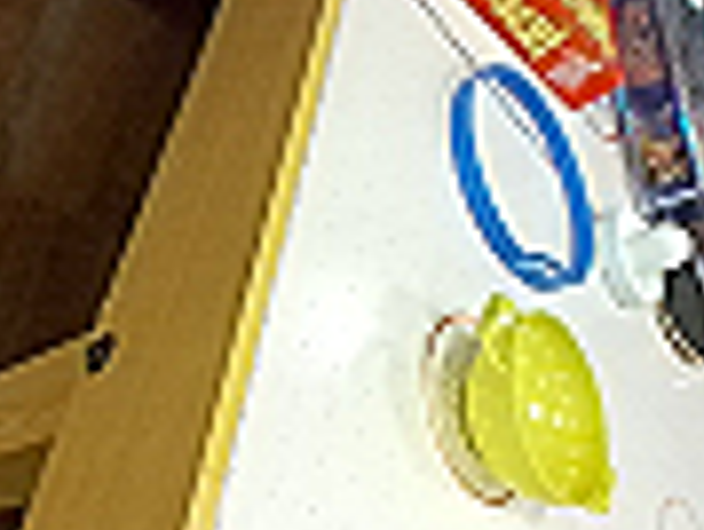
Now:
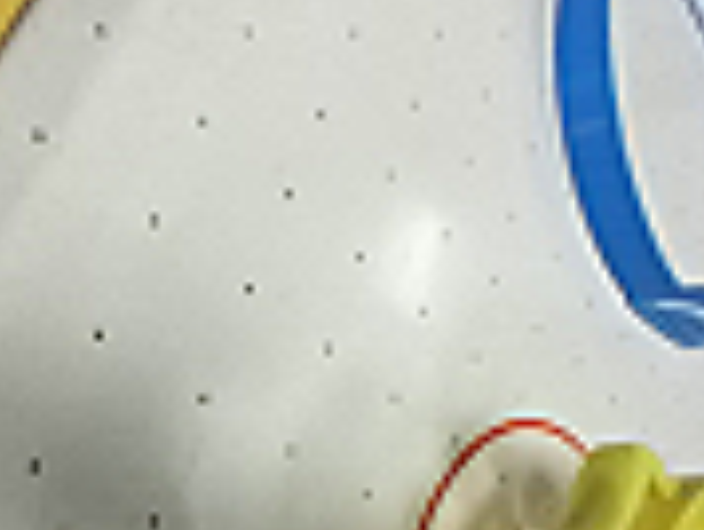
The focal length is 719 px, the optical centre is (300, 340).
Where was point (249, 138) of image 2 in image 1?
[348, 195]
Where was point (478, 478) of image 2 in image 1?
[446, 333]
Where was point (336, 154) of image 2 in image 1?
[375, 200]
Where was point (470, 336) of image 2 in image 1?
[434, 274]
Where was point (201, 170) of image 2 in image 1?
[337, 207]
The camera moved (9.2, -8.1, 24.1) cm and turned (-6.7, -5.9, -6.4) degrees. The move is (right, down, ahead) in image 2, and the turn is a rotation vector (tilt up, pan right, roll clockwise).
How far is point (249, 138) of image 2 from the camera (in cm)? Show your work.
Match in image 1: (348, 195)
Lens distortion: small
Without the rotation = (348, 195) rotated by (6.7, 5.9, 6.4) degrees = (447, 113)
Shift in x = 447 - 249 = 198 px
Pixels from centre = 447 - 300 = 147 px
Depth = (focal length * move right - pixels from centre * move ahead) / shift = (719 * 9.2 - 147 * 24.1) / 198 = (6614.8 - 3542.7) / 198 = 3072.1 / 198 = 15.5 cm
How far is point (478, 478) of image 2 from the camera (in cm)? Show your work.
Match in image 1: (446, 333)
Lens distortion: small
Without the rotation = (446, 333) rotated by (6.7, 5.9, 6.4) degrees = (531, 268)
Shift in y = 268 - 478 = -210 px
Pixels from centre = 268 - 340 = -72 px
Depth = (focal length * move down - pixels from centre * move ahead) / shift = (719 * (-8.1) - (-72) * 24.1) / (-210) = (-5823.9 - (-1735.2)) / (-210) = -4088.7 / (-210) = 19.5 cm
